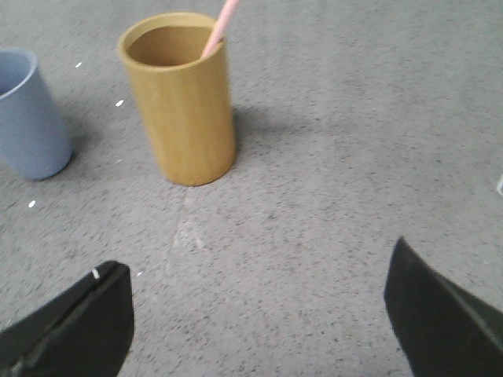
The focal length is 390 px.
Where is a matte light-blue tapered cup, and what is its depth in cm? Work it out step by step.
Position in the image: (35, 148)
Edges: (35, 56), (35, 178)
Span in the image = 178 − 56 = 122 px
Actual span ≈ 11.9 cm
Depth = focal length × actual span ÷ span in the image = 390 × 11.9 ÷ 122 = 38.0 cm
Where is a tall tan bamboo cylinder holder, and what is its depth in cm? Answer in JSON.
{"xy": [181, 88], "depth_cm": 28.5}
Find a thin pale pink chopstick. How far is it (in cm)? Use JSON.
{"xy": [217, 27], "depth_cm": 28.4}
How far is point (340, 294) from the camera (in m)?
0.295
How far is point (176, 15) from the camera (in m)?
0.321
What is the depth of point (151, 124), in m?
0.320
